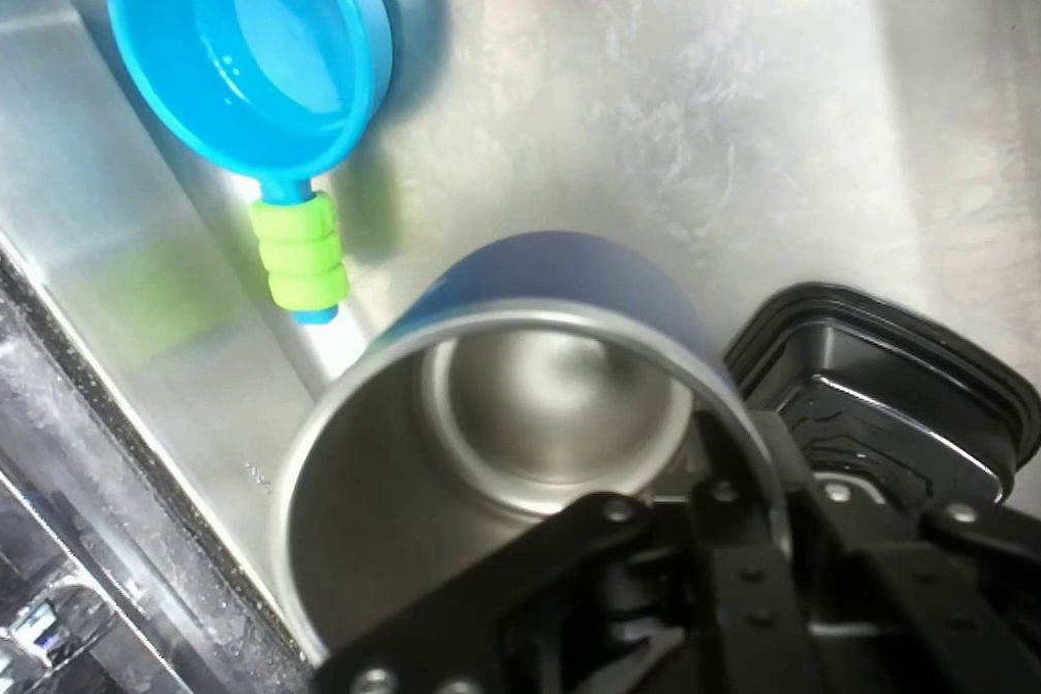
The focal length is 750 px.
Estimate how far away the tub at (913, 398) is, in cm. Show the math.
Real size: about 7.9 cm
Edge pixels: (851, 471), (922, 317)
Apparent size = sqrt((922 - 851)^2 + (471 - 317)^2) = 170 px
Depth = focal length * real size / apparent size = 750 * 7.9 / 170 = 34.9 cm
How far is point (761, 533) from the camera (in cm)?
11.6
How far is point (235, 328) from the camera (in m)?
0.41
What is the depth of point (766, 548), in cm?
10.5
